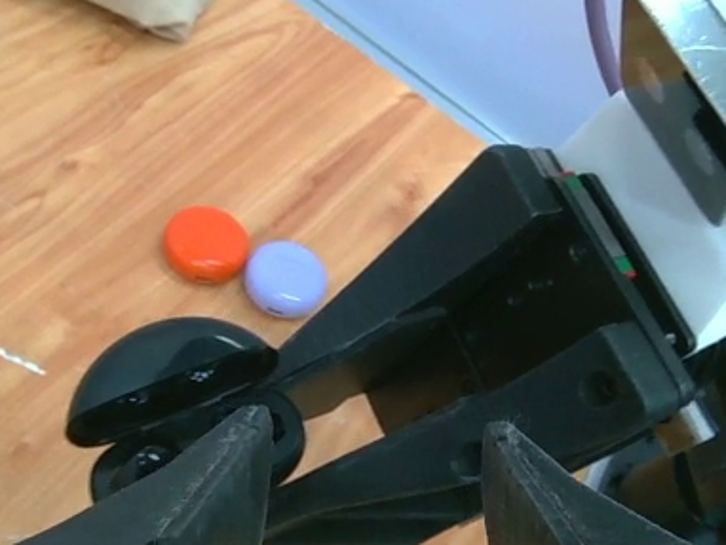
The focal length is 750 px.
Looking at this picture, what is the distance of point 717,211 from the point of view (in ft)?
0.49

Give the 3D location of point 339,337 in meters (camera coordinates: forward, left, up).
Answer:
(0.181, 0.006, -0.016)

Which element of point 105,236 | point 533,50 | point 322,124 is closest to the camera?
point 105,236

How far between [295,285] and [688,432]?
0.30 meters

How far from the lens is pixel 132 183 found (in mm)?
465

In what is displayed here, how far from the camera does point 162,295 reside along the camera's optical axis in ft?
1.40

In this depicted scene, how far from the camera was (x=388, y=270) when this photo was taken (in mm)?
182

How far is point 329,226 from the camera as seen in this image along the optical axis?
1.644 ft

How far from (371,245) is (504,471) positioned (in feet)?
1.28

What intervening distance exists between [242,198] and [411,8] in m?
0.30

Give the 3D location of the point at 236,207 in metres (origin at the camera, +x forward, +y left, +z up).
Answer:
(0.483, 0.081, 0.041)

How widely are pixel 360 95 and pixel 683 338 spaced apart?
1.508 feet

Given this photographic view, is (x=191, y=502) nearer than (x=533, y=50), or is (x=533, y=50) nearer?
(x=191, y=502)

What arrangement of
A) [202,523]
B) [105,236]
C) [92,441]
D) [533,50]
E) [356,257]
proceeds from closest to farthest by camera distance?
[202,523] < [92,441] < [105,236] < [356,257] < [533,50]

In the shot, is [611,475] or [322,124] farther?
[322,124]

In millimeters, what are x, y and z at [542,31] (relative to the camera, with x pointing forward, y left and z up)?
(636, -150, 200)

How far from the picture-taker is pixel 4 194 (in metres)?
0.43

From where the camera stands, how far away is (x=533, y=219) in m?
0.16

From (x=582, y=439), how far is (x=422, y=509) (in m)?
0.06

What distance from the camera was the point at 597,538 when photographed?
0.08 metres

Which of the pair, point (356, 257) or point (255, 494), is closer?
point (255, 494)

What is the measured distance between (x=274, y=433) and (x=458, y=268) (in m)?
0.06

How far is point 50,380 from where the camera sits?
37.5 centimetres
